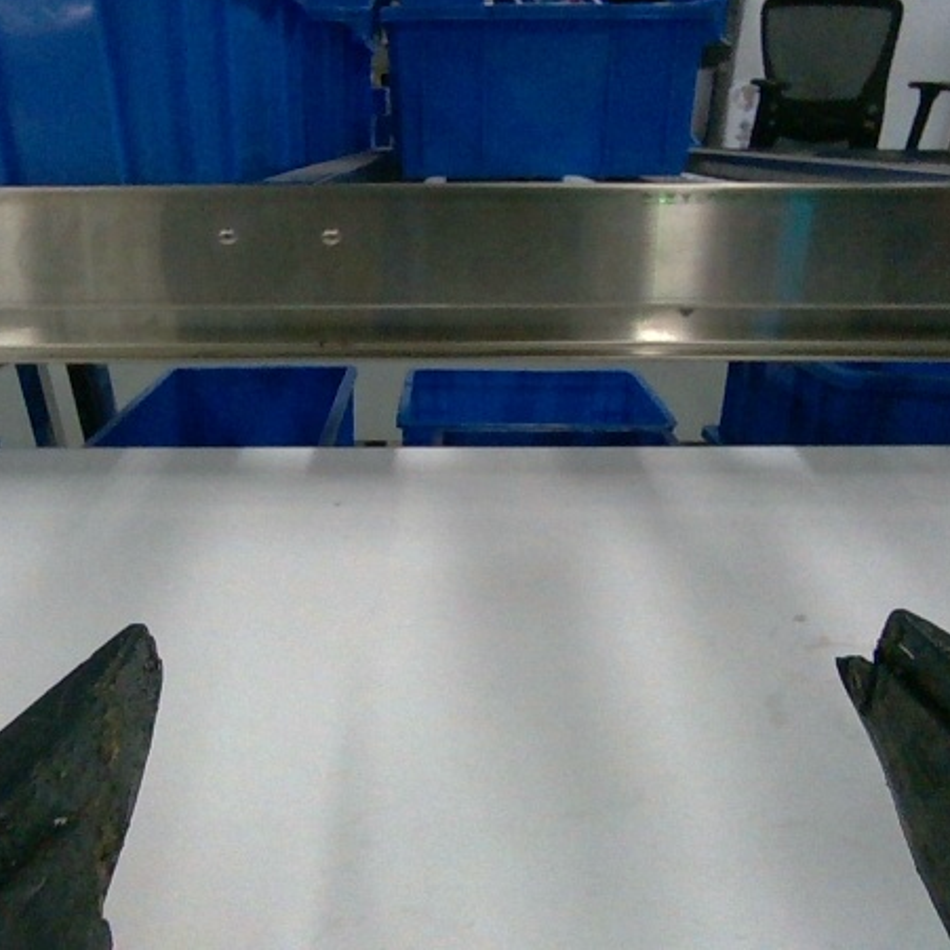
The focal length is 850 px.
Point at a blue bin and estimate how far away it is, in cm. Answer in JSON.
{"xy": [510, 91], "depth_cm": 90.6}
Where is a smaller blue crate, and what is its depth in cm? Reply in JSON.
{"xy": [159, 422], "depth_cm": 142.2}
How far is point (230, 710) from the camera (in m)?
0.373
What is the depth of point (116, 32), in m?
0.441
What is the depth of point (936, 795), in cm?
9.0
